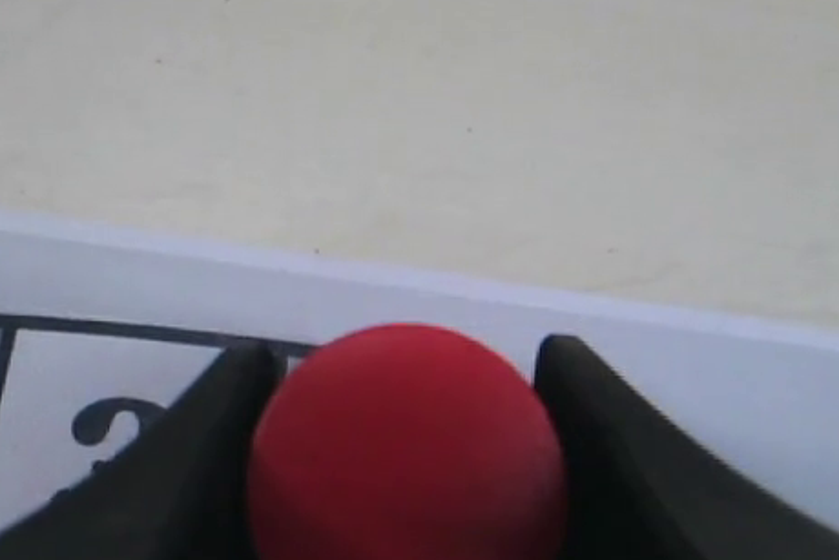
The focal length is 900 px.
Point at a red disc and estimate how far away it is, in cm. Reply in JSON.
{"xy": [407, 495], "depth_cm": 9.3}
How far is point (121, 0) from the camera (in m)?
0.157
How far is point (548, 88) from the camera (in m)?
0.152
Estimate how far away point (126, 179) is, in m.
0.149
